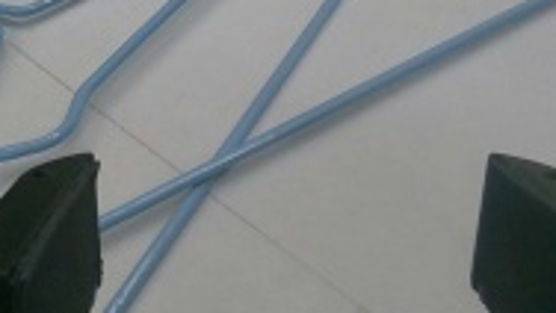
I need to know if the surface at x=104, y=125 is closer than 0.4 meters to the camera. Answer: Yes
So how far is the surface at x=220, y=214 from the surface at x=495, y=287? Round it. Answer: approx 10 centimeters
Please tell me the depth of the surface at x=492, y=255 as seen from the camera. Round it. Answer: Close to 10 centimeters.
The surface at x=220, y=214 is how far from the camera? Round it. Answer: The depth is 19 centimeters.
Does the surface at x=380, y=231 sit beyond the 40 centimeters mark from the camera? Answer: No
